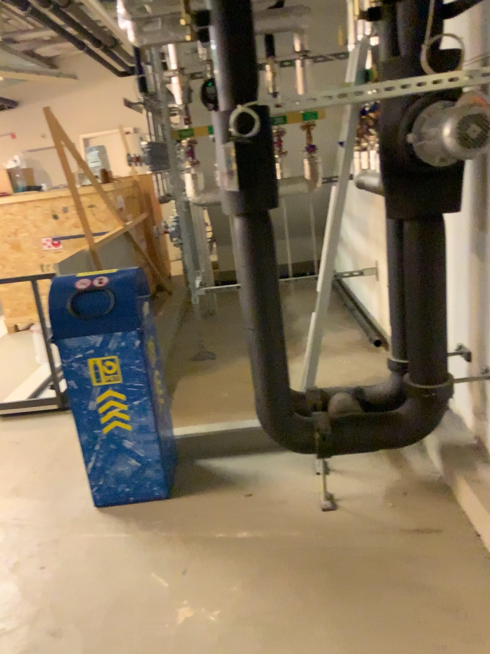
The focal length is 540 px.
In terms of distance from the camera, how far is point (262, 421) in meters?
2.25

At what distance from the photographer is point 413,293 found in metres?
2.16

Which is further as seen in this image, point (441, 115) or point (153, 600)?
point (153, 600)

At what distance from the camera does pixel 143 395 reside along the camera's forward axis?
2393mm

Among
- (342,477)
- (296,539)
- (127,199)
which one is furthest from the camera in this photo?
(127,199)

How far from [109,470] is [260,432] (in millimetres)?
801

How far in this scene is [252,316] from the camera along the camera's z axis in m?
2.08

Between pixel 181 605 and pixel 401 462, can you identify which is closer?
pixel 181 605

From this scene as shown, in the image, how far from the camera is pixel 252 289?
2.04m

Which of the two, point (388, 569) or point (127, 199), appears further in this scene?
point (127, 199)

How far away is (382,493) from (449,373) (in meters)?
0.64

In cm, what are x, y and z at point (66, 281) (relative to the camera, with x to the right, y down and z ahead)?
(-77, -17, 232)

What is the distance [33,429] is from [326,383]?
1919 mm

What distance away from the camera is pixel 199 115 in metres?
3.52

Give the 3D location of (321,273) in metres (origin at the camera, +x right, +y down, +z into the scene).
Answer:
(0.41, -0.25, 2.87)

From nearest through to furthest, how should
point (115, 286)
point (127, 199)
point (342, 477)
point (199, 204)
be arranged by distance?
point (115, 286) < point (342, 477) < point (199, 204) < point (127, 199)

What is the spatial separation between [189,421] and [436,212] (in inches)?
74.4

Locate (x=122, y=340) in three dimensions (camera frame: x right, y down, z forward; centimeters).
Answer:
(-52, 9, 233)

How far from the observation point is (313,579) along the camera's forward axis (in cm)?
196

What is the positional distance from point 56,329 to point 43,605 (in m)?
1.07

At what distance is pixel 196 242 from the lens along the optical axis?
4082 millimetres

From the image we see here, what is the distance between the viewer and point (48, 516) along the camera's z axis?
99.7 inches

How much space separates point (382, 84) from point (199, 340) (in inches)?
127
